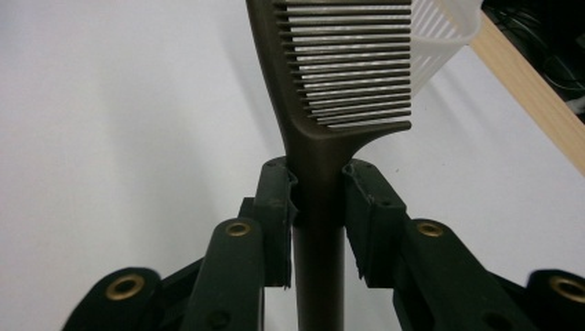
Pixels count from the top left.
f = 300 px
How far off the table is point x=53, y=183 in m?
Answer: It's 0.000 m up.
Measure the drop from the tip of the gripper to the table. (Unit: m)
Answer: The drop is 0.090 m.
